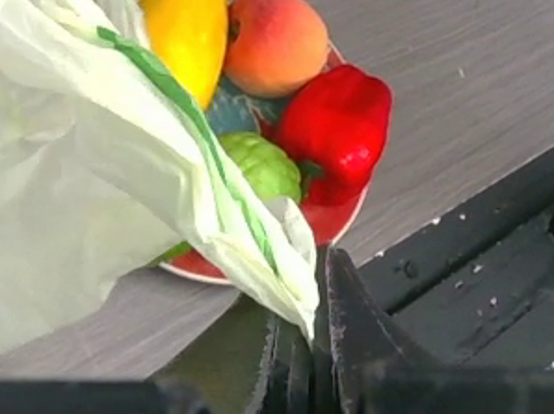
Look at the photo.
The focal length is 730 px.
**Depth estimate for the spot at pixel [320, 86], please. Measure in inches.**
18.6

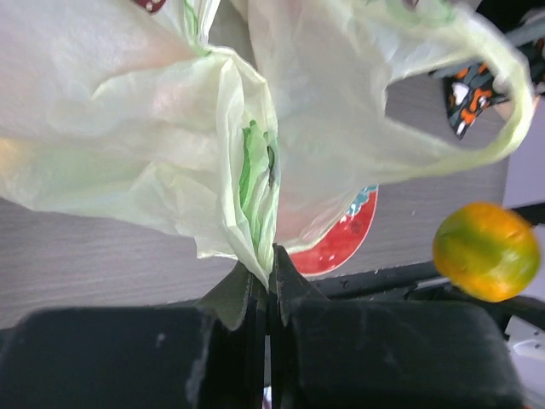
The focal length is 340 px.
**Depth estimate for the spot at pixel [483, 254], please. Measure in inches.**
7.6

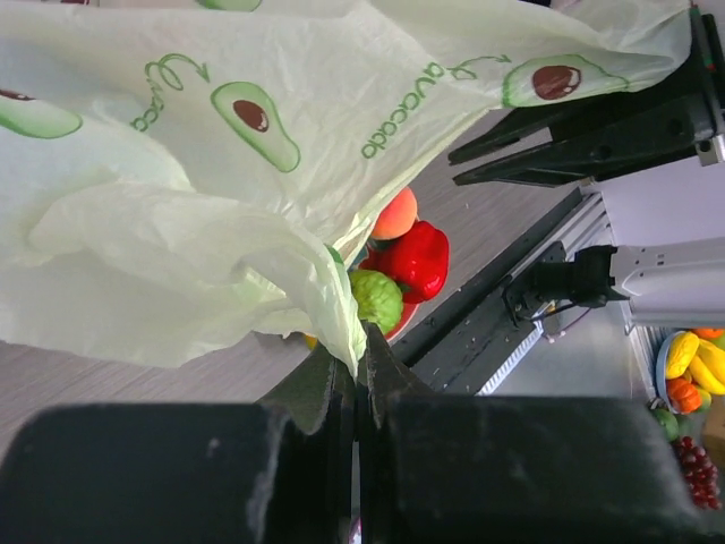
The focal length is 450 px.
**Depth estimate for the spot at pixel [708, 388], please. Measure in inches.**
40.5

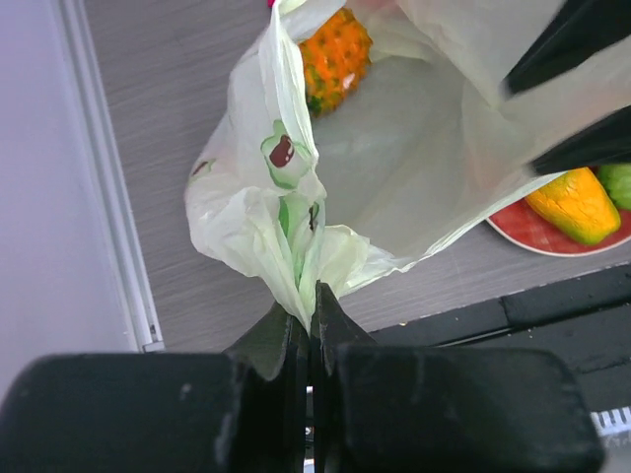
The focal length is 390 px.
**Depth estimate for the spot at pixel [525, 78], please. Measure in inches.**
8.2

